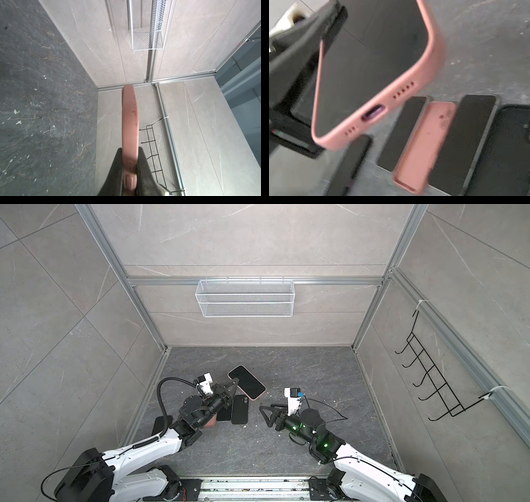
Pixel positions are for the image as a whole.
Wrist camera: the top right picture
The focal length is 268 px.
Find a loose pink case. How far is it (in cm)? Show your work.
Pixel: (423, 148)
Edges: (405, 189), (443, 101)
Size in pixels = √((443 − 405)² + (189 − 101)²) = 96 px
Actual size ≈ 15.2 cm
Depth = focal length × actual size ÷ size in pixels = 268 × 15.2 ÷ 96 = 42.4 cm
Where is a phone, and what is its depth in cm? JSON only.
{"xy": [374, 36], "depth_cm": 13.2}
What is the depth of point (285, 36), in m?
0.20
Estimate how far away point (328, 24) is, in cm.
18.2
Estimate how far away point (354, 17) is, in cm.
16.7
